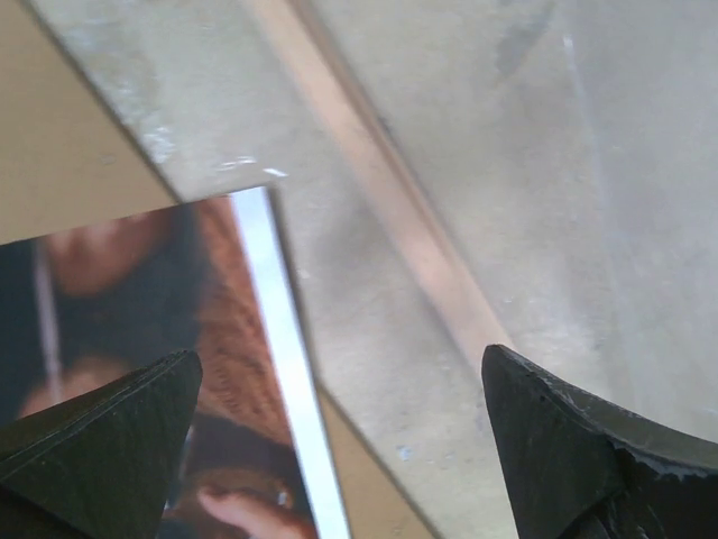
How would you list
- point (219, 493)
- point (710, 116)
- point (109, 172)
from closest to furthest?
point (710, 116) < point (109, 172) < point (219, 493)

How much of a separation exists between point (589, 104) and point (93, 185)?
0.226 m

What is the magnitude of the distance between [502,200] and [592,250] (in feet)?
0.150

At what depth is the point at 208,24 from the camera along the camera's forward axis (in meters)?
0.213

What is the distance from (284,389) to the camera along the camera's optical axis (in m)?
0.238

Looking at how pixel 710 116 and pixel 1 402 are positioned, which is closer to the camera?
pixel 710 116

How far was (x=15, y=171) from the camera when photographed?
0.235 metres

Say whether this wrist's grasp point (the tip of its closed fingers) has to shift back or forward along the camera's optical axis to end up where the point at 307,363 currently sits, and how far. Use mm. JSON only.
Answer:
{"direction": "forward", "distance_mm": 87}

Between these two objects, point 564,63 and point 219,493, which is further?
point 219,493

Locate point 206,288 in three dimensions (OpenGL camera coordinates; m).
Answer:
(-0.073, -0.009, -0.233)

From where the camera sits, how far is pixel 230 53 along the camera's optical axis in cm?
21.4

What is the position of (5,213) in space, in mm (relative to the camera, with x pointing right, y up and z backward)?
(-176, 28, -240)

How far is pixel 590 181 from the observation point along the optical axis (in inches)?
8.04

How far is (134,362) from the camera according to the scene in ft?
0.809

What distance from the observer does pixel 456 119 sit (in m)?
0.207

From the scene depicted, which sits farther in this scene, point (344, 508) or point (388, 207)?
point (344, 508)

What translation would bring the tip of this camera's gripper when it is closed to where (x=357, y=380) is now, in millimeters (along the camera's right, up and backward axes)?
(5, -28, -88)

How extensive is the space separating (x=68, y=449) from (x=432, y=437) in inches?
7.29

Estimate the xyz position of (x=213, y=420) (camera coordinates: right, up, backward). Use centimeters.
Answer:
(-7.4, -7.7, -24.7)

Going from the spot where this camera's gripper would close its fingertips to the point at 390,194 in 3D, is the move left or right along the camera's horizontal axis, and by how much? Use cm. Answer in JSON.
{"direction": "right", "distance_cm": 2.0}

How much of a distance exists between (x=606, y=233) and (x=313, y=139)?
5.32 inches

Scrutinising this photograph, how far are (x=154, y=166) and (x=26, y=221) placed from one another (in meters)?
0.073

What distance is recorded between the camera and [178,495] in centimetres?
26.0

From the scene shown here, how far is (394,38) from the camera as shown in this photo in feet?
0.668

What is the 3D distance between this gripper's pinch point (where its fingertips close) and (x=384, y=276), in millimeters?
81

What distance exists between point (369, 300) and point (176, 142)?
0.381ft

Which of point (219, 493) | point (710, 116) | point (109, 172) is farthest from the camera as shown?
point (219, 493)
